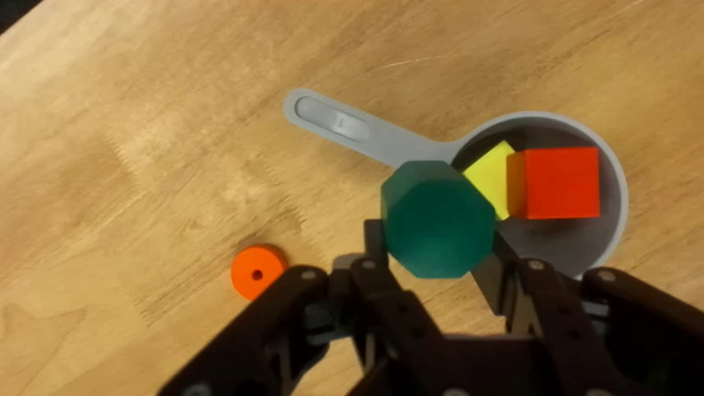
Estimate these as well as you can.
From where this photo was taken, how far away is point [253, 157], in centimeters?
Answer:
About 26 cm
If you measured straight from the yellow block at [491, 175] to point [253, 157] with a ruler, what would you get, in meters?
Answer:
About 0.15 m
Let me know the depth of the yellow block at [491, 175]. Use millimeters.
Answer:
About 213 mm
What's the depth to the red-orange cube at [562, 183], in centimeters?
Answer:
About 18 cm
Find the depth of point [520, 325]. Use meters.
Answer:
About 0.11 m
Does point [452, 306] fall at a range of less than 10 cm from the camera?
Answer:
No
